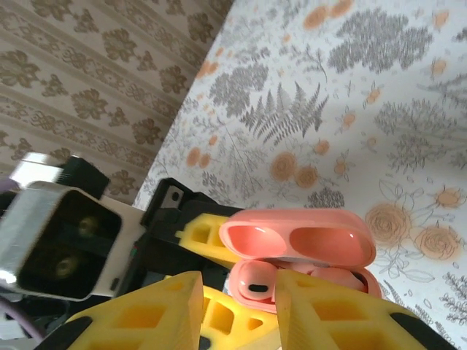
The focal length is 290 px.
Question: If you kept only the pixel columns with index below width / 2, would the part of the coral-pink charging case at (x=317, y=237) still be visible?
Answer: No.

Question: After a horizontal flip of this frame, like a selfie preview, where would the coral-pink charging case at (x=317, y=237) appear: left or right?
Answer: Left.

